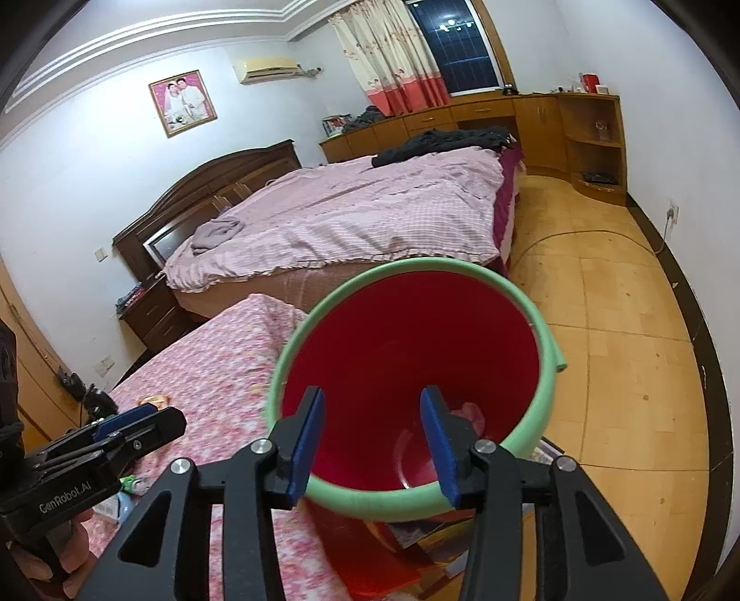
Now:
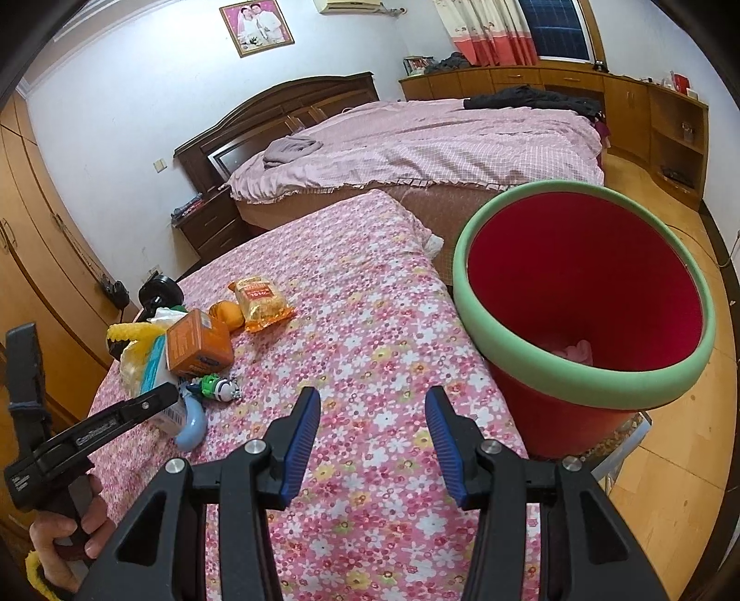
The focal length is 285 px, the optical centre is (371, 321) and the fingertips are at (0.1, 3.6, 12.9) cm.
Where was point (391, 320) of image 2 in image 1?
[227, 436]
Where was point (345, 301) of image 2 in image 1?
[206, 418]
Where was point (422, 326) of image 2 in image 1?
[243, 441]
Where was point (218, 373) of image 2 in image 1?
[135, 475]
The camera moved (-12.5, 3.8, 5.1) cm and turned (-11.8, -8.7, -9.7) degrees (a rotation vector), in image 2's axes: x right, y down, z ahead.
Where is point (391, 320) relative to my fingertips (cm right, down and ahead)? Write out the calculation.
In image 1: (227, 436)
Lens distortion: too large to triangulate
Depth ≈ 20.9 cm
Right of the camera = (x - centre x) · depth / focal length = (391 - 371) · 20.9 / 285 = 1.5 cm
Down from the camera = (y - centre y) · depth / focal length = (320 - 321) · 20.9 / 285 = -0.1 cm
Offset = (right, down, depth) - fingertips = (1.5, -0.1, 20.9) - (0.1, 3.6, 12.9) = (1.4, -3.7, 8.0) cm
Between the fingers? no
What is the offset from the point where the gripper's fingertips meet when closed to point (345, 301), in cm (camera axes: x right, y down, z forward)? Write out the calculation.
In image 1: (206, 418)
Lens distortion: too large to triangulate
Depth ≈ 24.5 cm
Right of the camera = (x - centre x) · depth / focal length = (345 - 371) · 24.5 / 285 = -2.2 cm
Down from the camera = (y - centre y) · depth / focal length = (301 - 321) · 24.5 / 285 = -1.7 cm
Offset = (right, down, depth) - fingertips = (-2.2, -1.7, 24.5) - (0.1, 3.6, 12.9) = (-2.3, -5.3, 11.6) cm
Between the fingers? no
